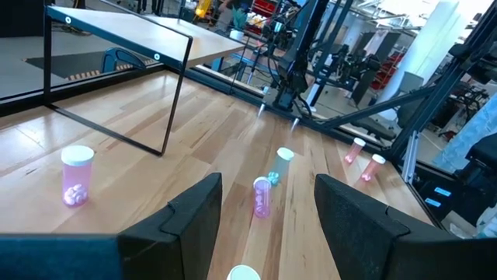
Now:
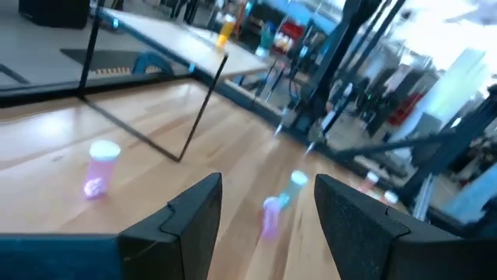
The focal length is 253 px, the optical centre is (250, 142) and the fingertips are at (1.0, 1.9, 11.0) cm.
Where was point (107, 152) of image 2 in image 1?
[80, 157]
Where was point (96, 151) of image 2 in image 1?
[68, 157]
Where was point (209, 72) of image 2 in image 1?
[176, 60]
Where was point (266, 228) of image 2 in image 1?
[258, 207]
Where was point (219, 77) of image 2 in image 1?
[187, 63]
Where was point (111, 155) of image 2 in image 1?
[84, 159]
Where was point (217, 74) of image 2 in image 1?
[184, 60]
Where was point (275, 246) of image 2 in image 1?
[269, 224]
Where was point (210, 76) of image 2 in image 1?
[177, 64]
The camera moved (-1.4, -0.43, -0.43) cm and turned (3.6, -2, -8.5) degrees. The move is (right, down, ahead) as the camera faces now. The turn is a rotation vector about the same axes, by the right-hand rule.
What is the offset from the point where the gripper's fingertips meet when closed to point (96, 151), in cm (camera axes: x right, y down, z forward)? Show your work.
In image 1: (68, 157)
Lens distortion: small
Corrected for the turn = (68, 157) rotated by (-3.6, 2, 8.5) degrees = (79, 147)
Shift in x = 79 - 96 = -17 px
Pixels from centre = 79 - 250 = -171 px
Depth = (focal length · move right - pixels from centre · move ahead) / shift = (253 · (-1.4) - (-171) · (-0.43)) / (-17) = (-354.2 - 73.53) / (-17) = -427.73 / (-17) = 25.2 cm
Right of the camera ≈ -15.5 cm
Down from the camera ≈ 0.9 cm
Offset = (right, down, depth) - fingertips = (-15.5, 0.9, 25.2) - (1.0, 1.9, 11.0) = (-16.5, -1.0, 14.2) cm
Would the fingertips close on that exact spot? no
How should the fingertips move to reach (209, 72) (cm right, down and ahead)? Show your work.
In image 1: (176, 60)
Lens distortion: small
Corrected for the turn = (176, 60) rotated by (-3.6, 2, 8.5) degrees = (198, 69)
Shift in x = 198 - 209 = -11 px
Pixels from centre = 198 - 250 = -52 px
Depth = (focal length · move right - pixels from centre · move ahead) / shift = (253 · (-1.4) - (-52) · (-0.43)) / (-11) = (-354.2 - 22.36) / (-11) = -376.56 / (-11) = 34.2 cm
Right of the camera = (x - centre x) · depth / focal length = (209 - 250) · 34.2 / 253 = -5.5 cm
Down from the camera = (y - centre y) · depth / focal length = (72 - 142) · 34.2 / 253 = -9.5 cm
Offset = (right, down, depth) - fingertips = (-5.5, -9.5, 34.2) - (1.0, 1.9, 11.0) = (-6.5, -11.4, 23.2) cm
Would the fingertips close on that exact spot? no
